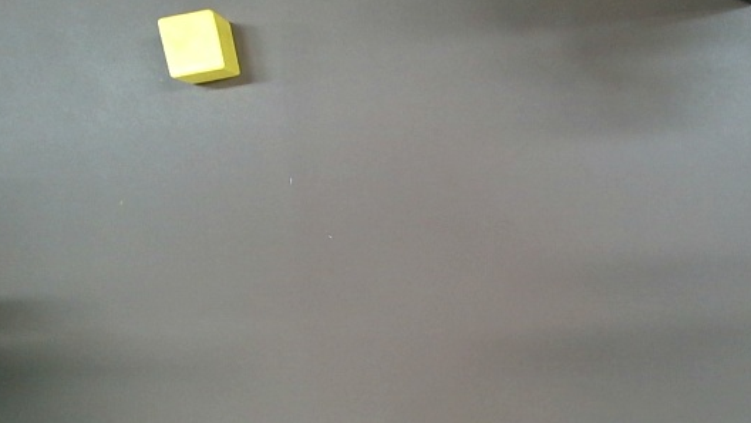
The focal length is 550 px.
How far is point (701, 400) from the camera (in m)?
0.592
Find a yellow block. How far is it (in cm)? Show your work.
Location: (198, 44)
Opposite edges: (165, 54), (232, 39)
Span in the image = sqrt((232 - 165)**2 + (54 - 39)**2) = 69 px
Actual span ~ 6.0 cm
Depth = focal length * actual span / span in the image = 550 * 6.0 / 69 = 47.8 cm
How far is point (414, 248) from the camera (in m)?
0.556
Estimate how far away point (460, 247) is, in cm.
55.5
